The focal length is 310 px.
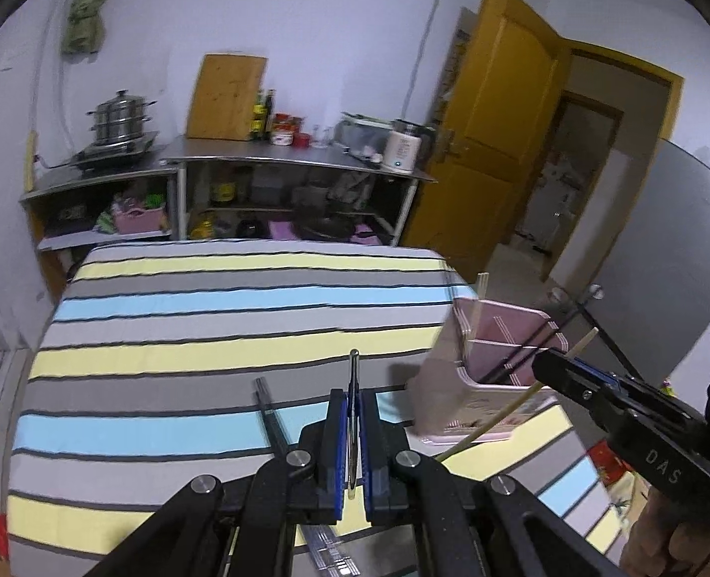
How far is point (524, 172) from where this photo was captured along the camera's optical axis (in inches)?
65.75

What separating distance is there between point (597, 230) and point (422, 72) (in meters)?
2.078

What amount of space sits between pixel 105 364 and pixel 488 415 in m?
0.447

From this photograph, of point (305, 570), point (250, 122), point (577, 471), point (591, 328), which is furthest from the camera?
point (250, 122)

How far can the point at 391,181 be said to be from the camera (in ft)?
5.323

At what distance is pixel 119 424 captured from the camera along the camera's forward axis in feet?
0.732

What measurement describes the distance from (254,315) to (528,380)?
0.368 m

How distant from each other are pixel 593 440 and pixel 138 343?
1.491m

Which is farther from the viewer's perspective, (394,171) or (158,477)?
(394,171)

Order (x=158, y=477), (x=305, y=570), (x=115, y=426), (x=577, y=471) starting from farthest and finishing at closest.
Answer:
(x=577, y=471), (x=115, y=426), (x=158, y=477), (x=305, y=570)

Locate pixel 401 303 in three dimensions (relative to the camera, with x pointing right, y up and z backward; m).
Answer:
(0.077, -0.024, -0.512)

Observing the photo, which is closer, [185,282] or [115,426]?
[115,426]

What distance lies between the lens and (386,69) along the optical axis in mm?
1342

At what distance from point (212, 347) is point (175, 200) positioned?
3.019ft

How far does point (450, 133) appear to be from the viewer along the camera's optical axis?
1.328 metres

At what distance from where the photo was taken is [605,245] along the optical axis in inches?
81.21

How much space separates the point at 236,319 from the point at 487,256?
2.033 meters

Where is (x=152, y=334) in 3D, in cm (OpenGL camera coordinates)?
(-26.1, -5.3, -32.8)

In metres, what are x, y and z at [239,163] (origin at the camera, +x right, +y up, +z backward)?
(-0.544, 0.605, -1.304)

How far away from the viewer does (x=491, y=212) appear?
5.867ft

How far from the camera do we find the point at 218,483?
0.061 meters

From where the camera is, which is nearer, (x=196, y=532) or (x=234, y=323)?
(x=196, y=532)

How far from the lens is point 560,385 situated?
129 millimetres
